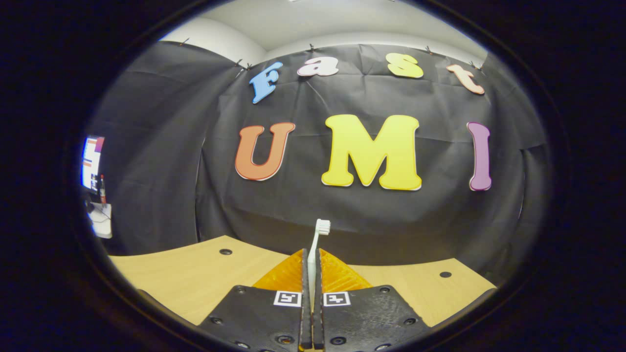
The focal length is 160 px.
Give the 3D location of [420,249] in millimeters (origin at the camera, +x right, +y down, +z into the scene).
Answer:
(406, 302, 447)

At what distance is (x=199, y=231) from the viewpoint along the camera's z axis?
0.73 meters

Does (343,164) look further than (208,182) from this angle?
No

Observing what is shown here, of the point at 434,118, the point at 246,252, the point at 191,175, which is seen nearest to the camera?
the point at 434,118

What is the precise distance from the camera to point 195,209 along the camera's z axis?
0.71m

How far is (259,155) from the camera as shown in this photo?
2.308ft

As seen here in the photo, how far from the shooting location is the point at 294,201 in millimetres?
614

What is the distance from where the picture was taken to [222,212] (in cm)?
71.1

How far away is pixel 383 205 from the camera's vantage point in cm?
50.1

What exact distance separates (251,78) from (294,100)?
53.7 centimetres

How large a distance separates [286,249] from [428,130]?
0.80m

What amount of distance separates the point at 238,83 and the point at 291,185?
100.4 cm

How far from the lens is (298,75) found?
0.71 meters

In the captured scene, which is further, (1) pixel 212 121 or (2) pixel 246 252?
(1) pixel 212 121

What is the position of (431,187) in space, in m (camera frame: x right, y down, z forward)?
(0.407, 0.028, 0.439)

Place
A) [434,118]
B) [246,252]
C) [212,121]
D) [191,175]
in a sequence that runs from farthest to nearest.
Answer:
[212,121] → [191,175] → [246,252] → [434,118]

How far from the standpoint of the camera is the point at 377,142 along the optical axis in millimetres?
531

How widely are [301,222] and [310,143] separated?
36.3cm

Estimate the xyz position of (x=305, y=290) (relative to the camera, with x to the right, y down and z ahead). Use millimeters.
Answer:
(-6, 77, 73)

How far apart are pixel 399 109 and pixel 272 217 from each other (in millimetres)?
739

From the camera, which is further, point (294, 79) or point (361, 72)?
point (294, 79)

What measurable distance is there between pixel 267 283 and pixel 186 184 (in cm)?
93.3

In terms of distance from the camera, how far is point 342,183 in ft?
1.85
